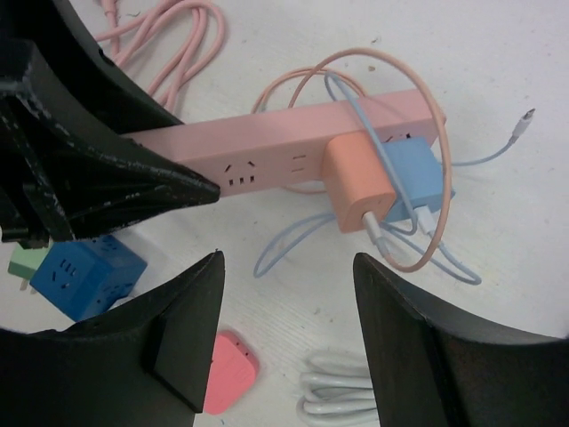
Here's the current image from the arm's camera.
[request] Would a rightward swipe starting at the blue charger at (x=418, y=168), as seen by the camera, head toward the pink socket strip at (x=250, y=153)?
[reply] No
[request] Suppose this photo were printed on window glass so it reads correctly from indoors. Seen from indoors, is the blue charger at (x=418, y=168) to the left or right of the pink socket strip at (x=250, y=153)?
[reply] Right
